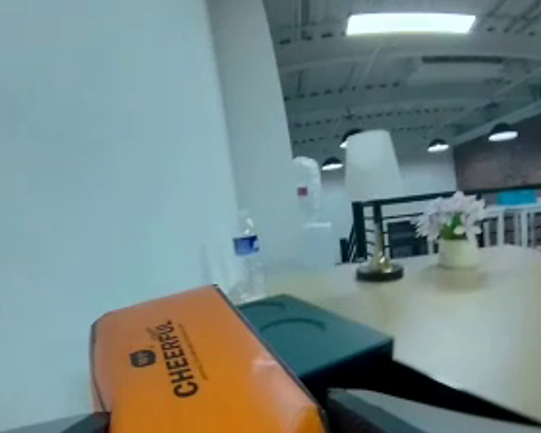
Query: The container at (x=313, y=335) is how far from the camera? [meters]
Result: 0.310 m
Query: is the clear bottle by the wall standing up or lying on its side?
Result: it's standing upright.
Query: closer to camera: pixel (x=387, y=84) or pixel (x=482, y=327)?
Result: Pixel (x=482, y=327)
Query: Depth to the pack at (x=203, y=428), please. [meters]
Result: 0.084 m
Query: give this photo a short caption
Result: orange packet held above a table
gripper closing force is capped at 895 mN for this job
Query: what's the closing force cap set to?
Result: 895 mN
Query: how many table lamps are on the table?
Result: just one
